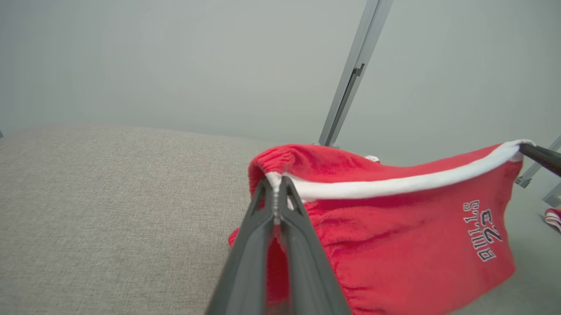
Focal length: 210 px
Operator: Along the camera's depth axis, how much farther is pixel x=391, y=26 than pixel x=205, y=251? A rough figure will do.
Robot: 382 millimetres.
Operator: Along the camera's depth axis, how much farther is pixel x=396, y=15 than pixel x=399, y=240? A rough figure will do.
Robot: 367 millimetres.
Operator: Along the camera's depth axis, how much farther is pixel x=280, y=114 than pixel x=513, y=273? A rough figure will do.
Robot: 426 millimetres.
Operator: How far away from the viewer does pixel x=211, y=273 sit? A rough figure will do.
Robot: 172 millimetres.
